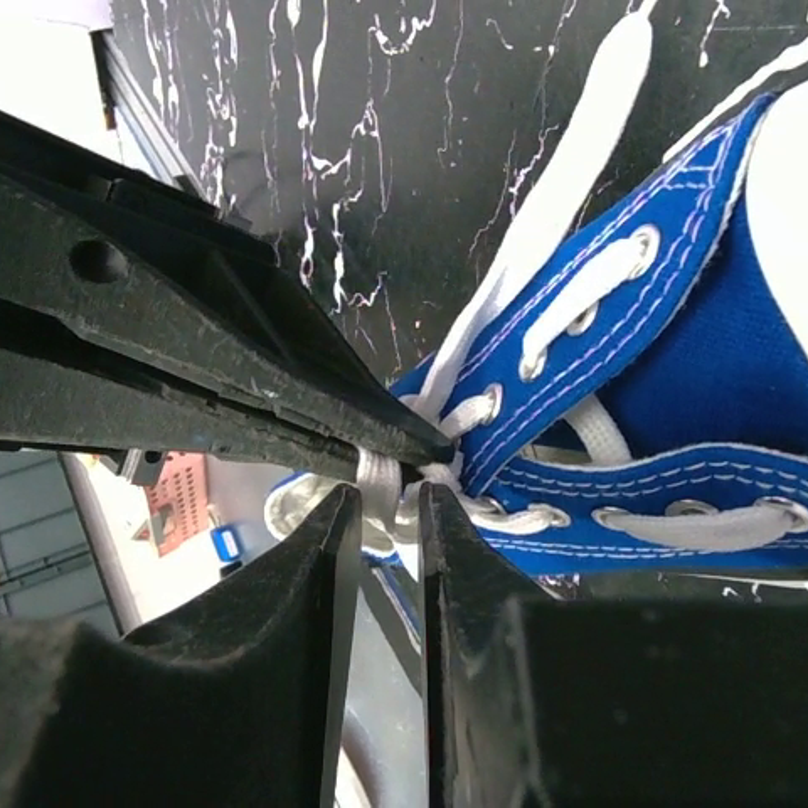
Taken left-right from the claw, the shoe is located 6.1 cm to the right.
